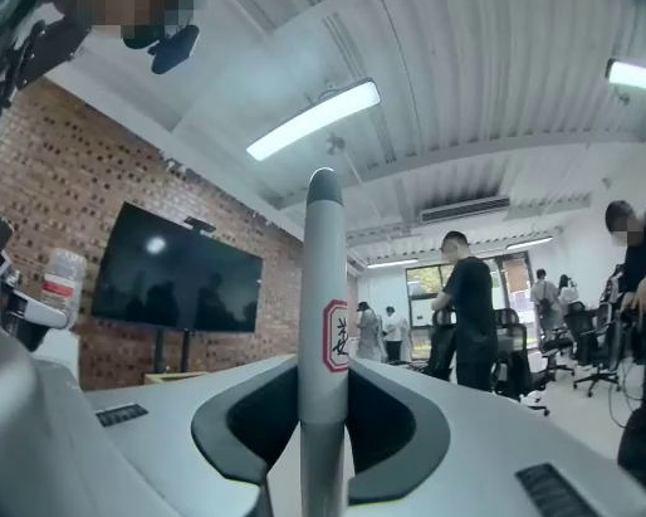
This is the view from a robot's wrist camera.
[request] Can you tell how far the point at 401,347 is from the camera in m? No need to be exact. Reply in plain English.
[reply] The estimated depth of the point at 401,347 from the camera is 4.3m.
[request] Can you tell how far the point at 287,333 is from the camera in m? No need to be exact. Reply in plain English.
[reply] The estimated depth of the point at 287,333 from the camera is 2.8m.
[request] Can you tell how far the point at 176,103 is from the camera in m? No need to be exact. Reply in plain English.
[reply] The estimated depth of the point at 176,103 from the camera is 1.4m.
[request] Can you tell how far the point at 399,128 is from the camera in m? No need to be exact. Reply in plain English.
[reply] The estimated depth of the point at 399,128 from the camera is 1.7m.
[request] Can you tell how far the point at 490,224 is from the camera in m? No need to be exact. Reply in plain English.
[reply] The estimated depth of the point at 490,224 from the camera is 2.7m.
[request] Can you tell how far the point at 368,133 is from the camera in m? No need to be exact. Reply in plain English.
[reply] The estimated depth of the point at 368,133 from the camera is 1.8m.
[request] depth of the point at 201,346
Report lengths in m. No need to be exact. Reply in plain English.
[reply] The distance between the camera and the point at 201,346 comes out to 1.6m.
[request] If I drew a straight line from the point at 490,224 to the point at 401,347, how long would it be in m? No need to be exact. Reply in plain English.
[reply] The point at 490,224 and the point at 401,347 are 3.4m apart.
